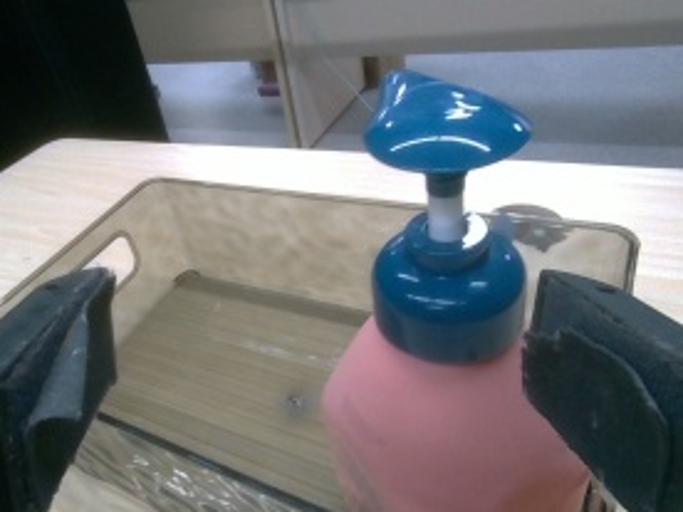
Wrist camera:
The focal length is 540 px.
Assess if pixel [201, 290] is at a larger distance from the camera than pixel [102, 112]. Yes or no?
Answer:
No.
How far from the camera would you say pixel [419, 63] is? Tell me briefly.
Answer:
Seen from the camera, pixel [419, 63] lies at a depth of 2.669 m.
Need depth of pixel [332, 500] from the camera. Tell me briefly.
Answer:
The distance between the lens and pixel [332, 500] is 0.234 m.
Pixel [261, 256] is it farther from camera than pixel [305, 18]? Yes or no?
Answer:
No.
